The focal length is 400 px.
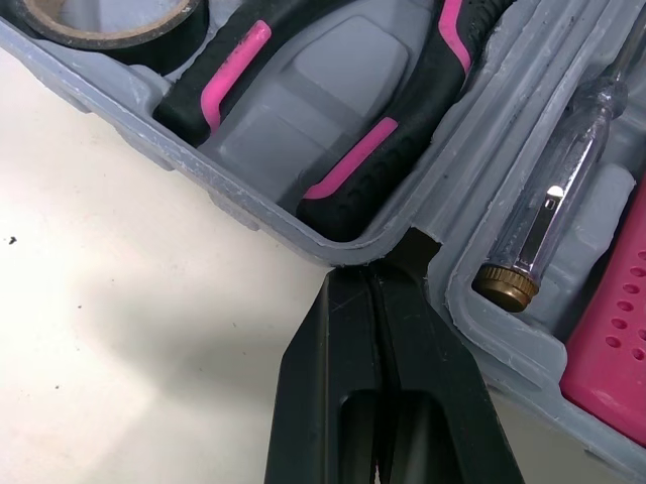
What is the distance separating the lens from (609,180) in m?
0.10

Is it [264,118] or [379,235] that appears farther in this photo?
[264,118]

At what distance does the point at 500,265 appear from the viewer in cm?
9.0

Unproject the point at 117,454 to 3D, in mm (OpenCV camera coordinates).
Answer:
(-48, 50, 91)

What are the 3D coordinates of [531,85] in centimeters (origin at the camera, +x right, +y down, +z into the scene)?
(5.1, -3.9, 9.9)

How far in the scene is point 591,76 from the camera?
108mm

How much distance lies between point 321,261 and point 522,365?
46mm

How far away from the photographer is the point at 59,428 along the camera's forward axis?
92 millimetres

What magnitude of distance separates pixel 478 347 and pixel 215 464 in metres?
0.07

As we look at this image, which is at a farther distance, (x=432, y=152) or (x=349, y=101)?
(x=349, y=101)

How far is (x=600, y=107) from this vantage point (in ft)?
0.35

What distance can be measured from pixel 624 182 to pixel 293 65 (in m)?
0.10

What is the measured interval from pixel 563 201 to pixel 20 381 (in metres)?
0.14

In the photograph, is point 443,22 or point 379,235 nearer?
point 379,235

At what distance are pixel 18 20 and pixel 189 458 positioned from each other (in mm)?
106

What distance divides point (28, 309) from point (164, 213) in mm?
41

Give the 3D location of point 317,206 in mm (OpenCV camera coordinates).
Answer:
(-2, -7, 85)

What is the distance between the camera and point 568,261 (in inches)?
3.99

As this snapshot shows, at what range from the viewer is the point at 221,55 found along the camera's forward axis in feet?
0.31

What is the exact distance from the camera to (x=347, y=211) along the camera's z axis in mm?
84

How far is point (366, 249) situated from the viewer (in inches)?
3.16
